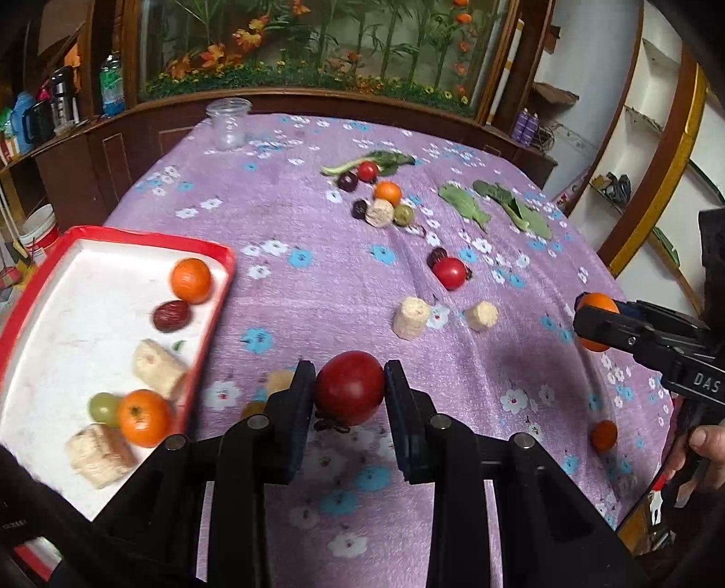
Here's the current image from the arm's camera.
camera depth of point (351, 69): 39.8 inches
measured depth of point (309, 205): 12.6 inches
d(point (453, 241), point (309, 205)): 7.1 inches
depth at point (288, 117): 21.9 inches
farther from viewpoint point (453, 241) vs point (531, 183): Point (531, 183)
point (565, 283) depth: 13.7 inches
